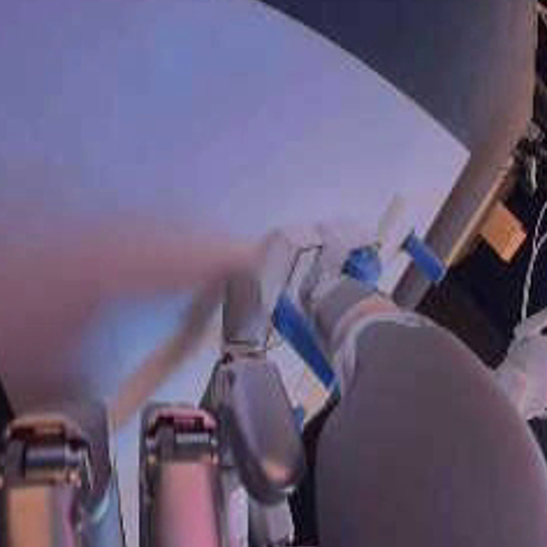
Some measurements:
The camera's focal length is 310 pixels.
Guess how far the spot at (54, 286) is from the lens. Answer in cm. 7.4
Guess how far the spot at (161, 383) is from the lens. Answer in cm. 13.1
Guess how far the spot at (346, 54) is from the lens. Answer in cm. 10.5
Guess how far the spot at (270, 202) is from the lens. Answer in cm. 12.4
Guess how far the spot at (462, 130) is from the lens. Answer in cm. 23.7
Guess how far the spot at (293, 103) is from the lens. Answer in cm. 10.3
